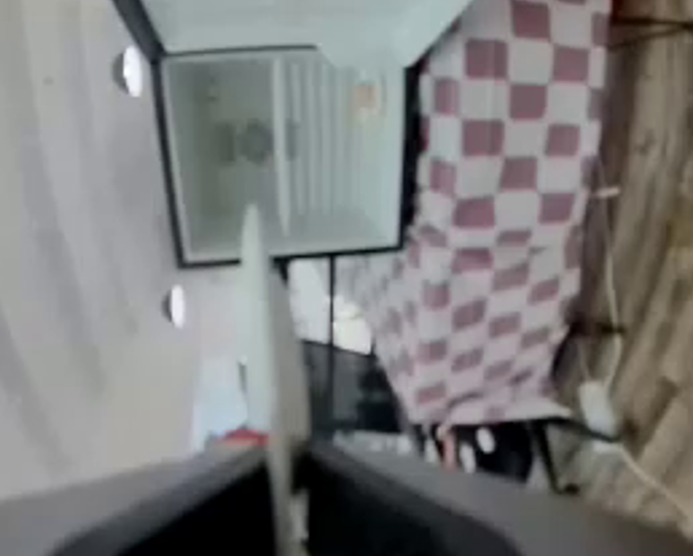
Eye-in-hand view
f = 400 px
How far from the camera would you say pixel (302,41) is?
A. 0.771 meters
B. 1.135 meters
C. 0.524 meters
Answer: C. 0.524 meters
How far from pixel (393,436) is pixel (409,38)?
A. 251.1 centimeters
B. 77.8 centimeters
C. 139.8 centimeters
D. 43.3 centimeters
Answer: C. 139.8 centimeters
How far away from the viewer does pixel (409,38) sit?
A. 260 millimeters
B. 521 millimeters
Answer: B. 521 millimeters
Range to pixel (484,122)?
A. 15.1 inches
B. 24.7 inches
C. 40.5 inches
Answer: B. 24.7 inches
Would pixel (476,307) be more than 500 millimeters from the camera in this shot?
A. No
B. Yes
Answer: B. Yes
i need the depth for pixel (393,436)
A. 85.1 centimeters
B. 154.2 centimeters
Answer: B. 154.2 centimeters
